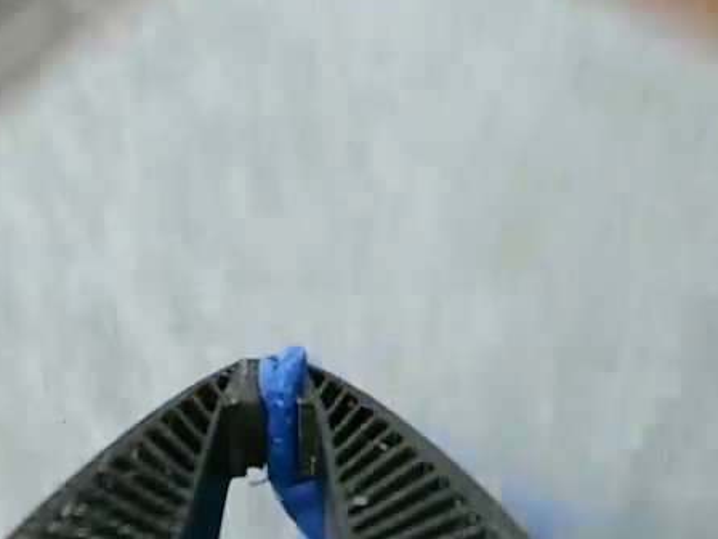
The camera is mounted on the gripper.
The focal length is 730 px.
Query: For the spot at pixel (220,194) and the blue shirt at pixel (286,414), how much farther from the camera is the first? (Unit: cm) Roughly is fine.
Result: About 27 cm
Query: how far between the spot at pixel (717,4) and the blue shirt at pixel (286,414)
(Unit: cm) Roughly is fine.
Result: About 98 cm
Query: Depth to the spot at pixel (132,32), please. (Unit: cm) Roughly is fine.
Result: About 47 cm
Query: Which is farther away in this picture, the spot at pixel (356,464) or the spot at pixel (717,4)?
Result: The spot at pixel (717,4)
